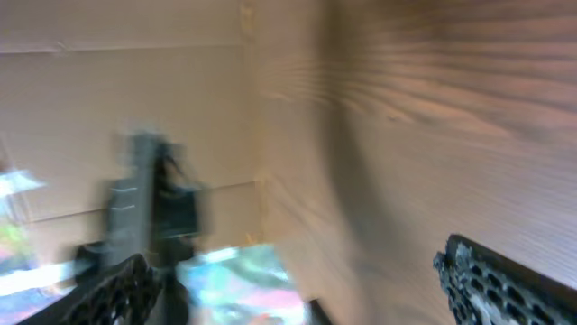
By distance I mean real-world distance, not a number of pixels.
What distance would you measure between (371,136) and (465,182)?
124 millimetres

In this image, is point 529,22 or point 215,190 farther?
point 215,190

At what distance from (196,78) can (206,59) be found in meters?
0.05

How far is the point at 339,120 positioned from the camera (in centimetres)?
40.3

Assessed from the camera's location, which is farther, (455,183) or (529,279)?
(455,183)

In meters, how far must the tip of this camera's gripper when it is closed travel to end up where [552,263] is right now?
0.19

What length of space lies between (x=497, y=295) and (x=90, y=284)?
0.10 meters

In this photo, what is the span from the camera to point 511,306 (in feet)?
0.22

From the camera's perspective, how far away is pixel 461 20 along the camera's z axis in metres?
0.21

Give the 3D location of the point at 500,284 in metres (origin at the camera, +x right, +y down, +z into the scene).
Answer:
(0.052, 0.030, 0.070)

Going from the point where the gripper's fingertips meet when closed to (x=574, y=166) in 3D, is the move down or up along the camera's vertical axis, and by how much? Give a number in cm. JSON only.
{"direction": "up", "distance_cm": 3.2}

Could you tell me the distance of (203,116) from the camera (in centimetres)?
78.3

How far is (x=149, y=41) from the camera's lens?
703 mm

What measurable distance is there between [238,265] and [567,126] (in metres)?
0.94

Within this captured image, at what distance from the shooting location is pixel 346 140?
0.39 m

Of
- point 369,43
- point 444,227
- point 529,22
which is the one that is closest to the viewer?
point 529,22

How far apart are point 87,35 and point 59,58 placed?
0.261 ft

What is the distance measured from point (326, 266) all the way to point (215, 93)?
20.56 inches

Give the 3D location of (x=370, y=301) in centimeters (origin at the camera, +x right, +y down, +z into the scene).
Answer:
(11.4, 18.9, 39.0)

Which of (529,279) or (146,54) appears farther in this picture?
(146,54)

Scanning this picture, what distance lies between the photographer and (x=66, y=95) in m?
0.67

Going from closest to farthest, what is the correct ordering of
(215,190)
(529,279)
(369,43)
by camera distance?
1. (529,279)
2. (369,43)
3. (215,190)

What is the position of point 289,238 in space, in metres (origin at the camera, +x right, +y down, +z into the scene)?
(0.009, 0.186, 0.703)

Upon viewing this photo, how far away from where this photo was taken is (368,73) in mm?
327

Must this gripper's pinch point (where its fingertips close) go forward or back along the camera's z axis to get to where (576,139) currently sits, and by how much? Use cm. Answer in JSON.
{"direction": "forward", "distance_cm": 6.4}

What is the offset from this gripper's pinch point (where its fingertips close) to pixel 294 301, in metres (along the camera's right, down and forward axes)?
(0.031, 0.486, 0.991)

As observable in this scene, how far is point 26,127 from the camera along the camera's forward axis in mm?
663
